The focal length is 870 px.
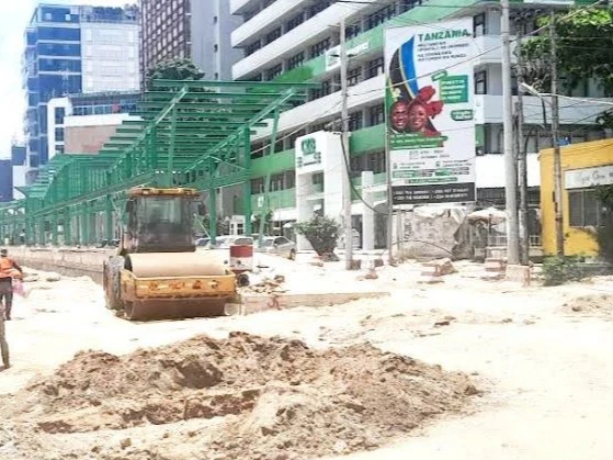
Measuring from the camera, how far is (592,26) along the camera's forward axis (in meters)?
25.5

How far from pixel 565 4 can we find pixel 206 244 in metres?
20.5

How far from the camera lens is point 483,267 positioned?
105 ft

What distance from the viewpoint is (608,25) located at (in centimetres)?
2525

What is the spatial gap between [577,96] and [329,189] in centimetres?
1413

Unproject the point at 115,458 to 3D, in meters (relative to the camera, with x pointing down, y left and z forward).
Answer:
(1.86, 1.55, 6.95)

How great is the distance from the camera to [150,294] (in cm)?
1707

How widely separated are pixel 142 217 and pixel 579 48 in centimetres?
1469

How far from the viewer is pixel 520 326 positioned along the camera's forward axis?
13793 millimetres

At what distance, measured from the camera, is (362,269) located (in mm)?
31770

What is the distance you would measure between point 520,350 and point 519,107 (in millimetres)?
19300

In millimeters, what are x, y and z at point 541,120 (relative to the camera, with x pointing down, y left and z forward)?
(-5270, -11232, 42727)

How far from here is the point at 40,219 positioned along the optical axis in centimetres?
6785

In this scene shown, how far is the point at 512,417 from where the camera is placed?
8146 millimetres

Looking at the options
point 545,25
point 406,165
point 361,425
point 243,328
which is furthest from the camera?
point 406,165

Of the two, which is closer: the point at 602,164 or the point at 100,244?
the point at 602,164

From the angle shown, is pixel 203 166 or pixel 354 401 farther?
pixel 203 166

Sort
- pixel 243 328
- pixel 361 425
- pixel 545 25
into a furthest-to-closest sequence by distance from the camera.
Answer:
pixel 545 25 > pixel 243 328 > pixel 361 425

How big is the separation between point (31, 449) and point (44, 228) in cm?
6178

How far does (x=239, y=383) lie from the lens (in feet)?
33.0

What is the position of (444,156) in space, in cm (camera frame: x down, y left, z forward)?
(-317, -593, 3800)

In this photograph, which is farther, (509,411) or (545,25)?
(545,25)

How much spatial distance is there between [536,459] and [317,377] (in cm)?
326
